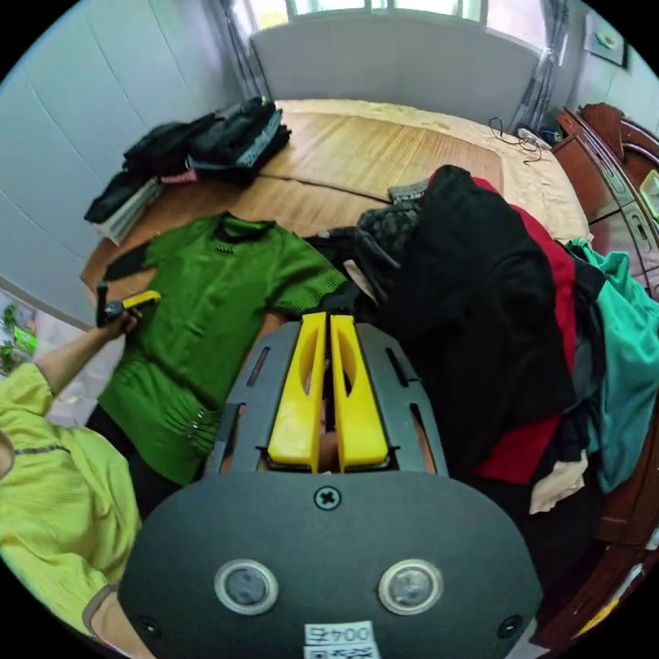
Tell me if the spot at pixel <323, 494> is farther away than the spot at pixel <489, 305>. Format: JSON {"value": false}
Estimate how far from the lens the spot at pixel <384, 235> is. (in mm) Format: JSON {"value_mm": 538}
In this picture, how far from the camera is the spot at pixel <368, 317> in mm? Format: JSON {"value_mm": 548}
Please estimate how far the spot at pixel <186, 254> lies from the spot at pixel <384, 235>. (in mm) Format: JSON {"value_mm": 754}
